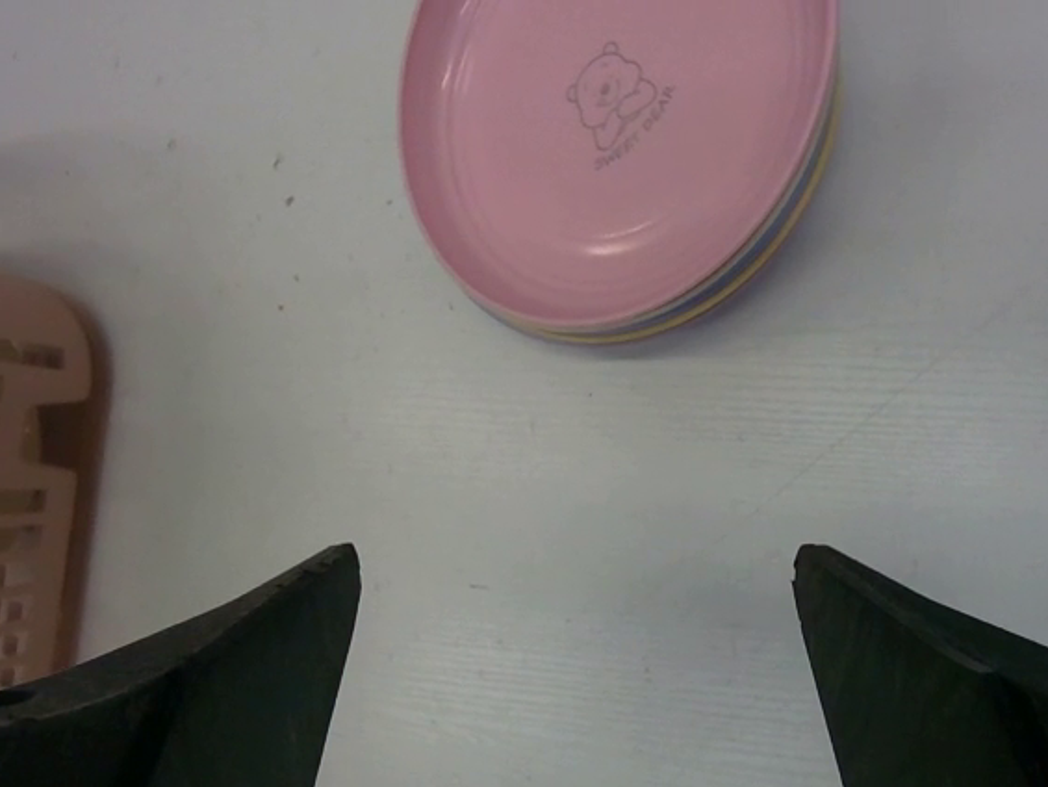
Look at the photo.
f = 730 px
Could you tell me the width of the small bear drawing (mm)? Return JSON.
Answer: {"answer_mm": 32}
